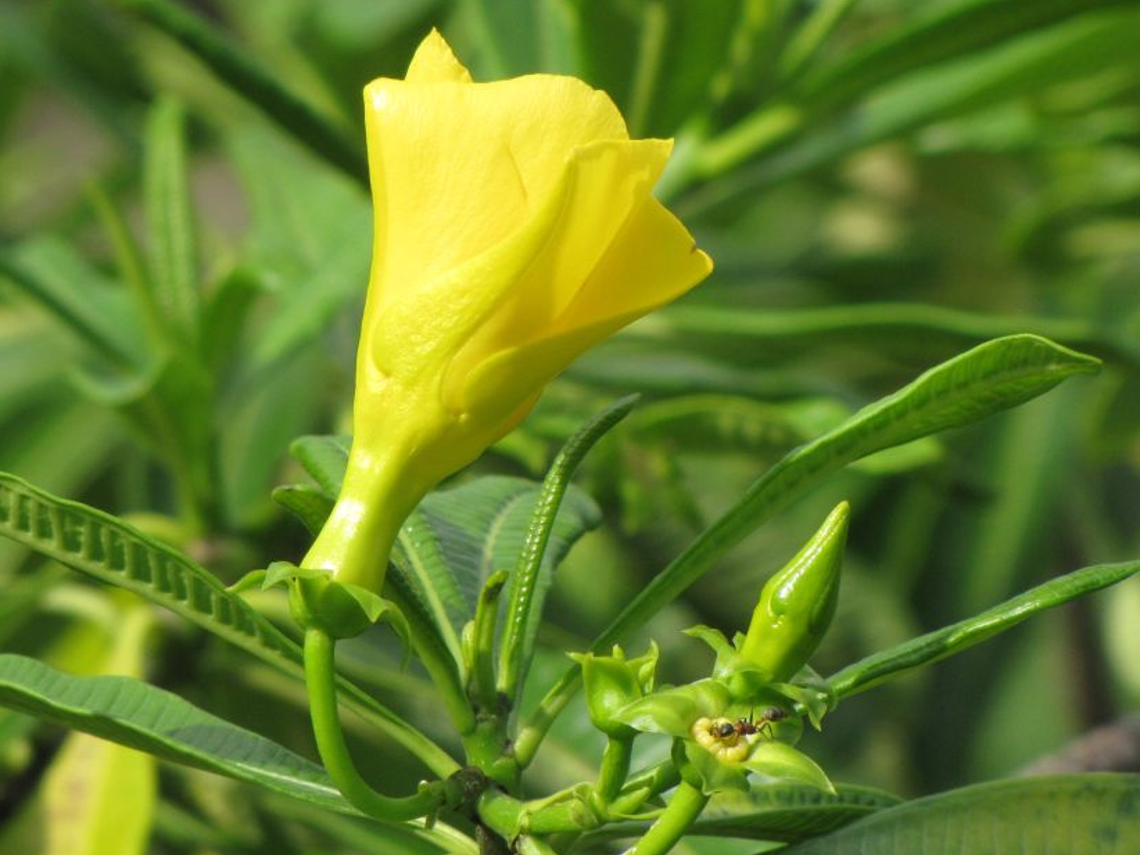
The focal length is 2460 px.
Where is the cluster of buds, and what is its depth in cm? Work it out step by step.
Location: (737, 682)
Edge pixels: (609, 736), (848, 527)
Span in pixels = √((848 - 609)² + (736 - 527)²) = 317 px
Real span ≈ 3.3 cm
Distance from the camera = focal length × real span / span in pixels = 2460 × 3.3 / 317 = 25.6 cm
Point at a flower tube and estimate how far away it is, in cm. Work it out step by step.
Location: (486, 273)
Edge pixels: (350, 581), (574, 78)
Span in pixels = √((574 - 350)² + (581 - 78)²) = 551 px
Real span ≈ 6.0 cm
Distance from the camera = focal length × real span / span in pixels = 2460 × 6.0 / 551 = 26.8 cm
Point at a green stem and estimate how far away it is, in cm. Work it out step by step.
Location: (337, 742)
Edge pixels: (307, 629), (397, 821)
Span in pixels = √((397 - 307)² + (821 - 629)²) = 212 px
Real span ≈ 2.3 cm
Distance from the camera = focal length × real span / span in pixels = 2460 × 2.3 / 212 = 26.7 cm
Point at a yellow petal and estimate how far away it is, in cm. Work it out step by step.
Location: (599, 290)
Edge pixels: (472, 409), (665, 144)
Span in pixels = √((665 - 472)² + (409 - 144)²) = 328 px
Real span ≈ 3.6 cm
Distance from the camera = focal length × real span / span in pixels = 2460 × 3.6 / 328 = 27.0 cm
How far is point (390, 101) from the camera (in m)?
0.269
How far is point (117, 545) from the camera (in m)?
0.278
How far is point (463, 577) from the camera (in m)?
0.310
